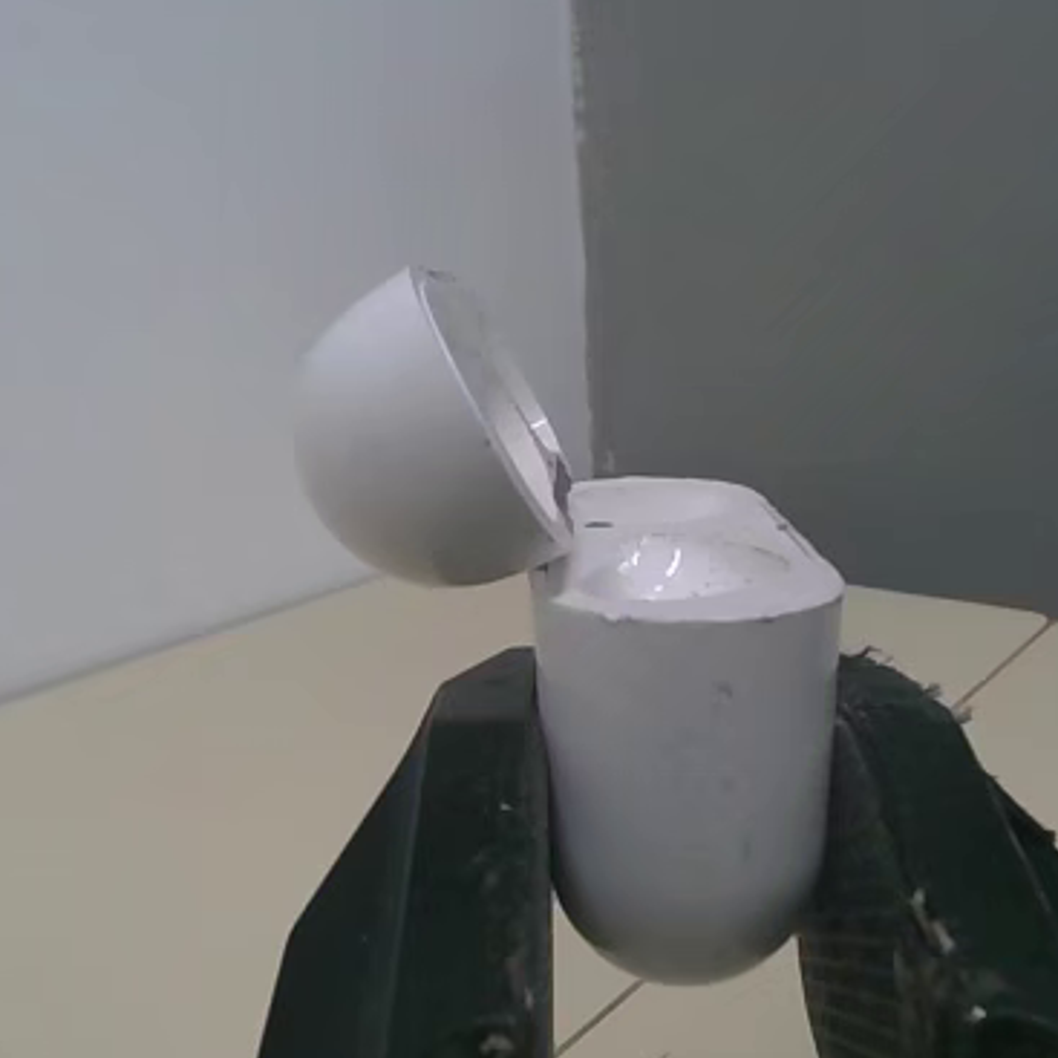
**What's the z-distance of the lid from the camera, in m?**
0.072 metres

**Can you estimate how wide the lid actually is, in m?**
0.017 metres

